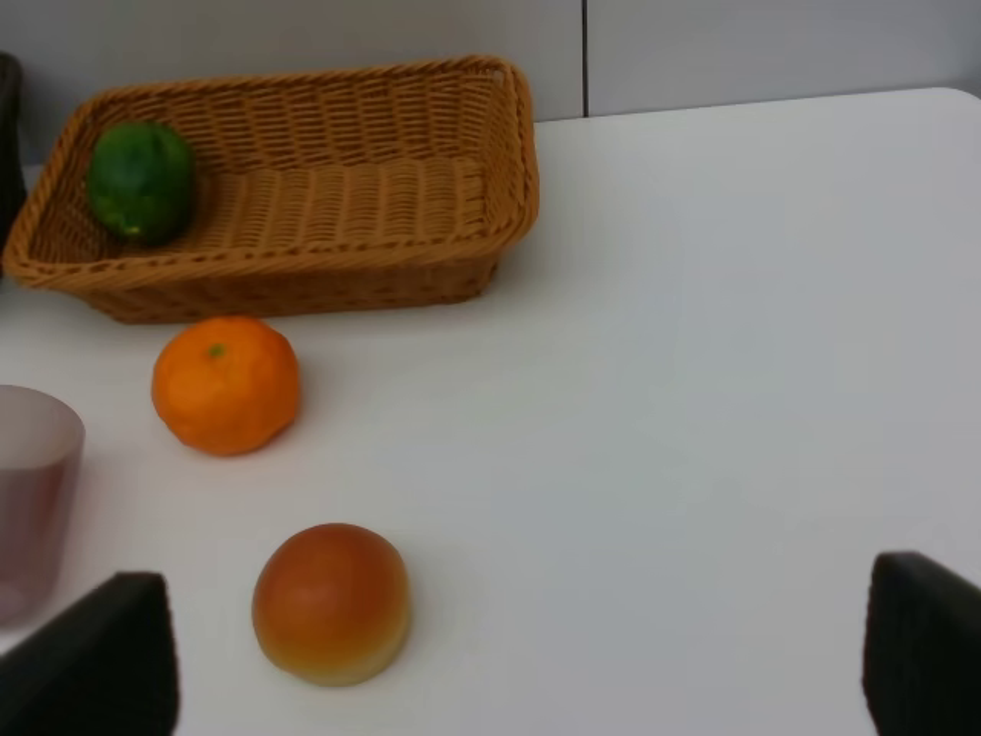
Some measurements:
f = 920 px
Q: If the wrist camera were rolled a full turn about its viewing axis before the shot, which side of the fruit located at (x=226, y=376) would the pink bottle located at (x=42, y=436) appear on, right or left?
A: Left.
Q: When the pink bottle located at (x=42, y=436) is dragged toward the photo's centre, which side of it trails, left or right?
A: Left.
